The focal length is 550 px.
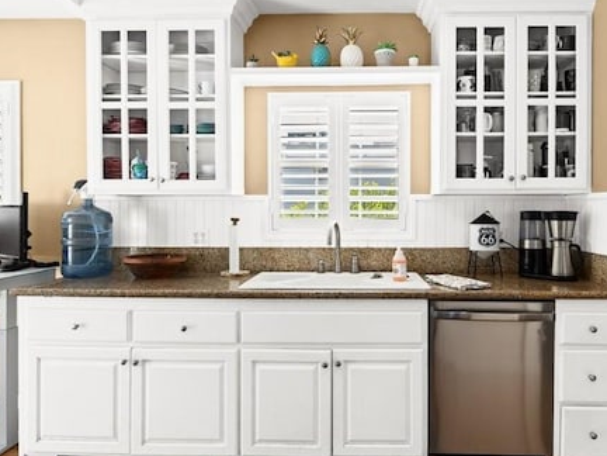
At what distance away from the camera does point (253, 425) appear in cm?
274

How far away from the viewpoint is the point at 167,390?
2755mm

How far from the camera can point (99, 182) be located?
10.4 ft

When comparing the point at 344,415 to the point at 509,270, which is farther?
the point at 509,270

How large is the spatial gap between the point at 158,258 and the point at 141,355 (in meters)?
0.62

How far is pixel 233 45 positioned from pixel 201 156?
2.17 feet

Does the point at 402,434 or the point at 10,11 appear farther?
the point at 10,11

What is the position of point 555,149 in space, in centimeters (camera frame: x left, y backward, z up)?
(-139, -293, 43)

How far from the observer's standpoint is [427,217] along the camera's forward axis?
3.32 m

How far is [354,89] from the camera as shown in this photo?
3319mm

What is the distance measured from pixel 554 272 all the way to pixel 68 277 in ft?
9.03

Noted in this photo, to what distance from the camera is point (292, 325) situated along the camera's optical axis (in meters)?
2.71

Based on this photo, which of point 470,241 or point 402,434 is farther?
point 470,241

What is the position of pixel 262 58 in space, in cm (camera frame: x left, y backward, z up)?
(25, -337, 105)

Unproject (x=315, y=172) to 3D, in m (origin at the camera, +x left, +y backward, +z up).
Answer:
(-0.08, -3.39, 0.35)

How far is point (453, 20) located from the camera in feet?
9.66

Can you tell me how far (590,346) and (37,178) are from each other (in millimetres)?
3323

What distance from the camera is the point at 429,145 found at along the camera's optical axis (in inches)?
130

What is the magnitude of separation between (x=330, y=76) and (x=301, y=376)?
1664 millimetres

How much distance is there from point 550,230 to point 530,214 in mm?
136

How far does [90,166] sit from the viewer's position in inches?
124
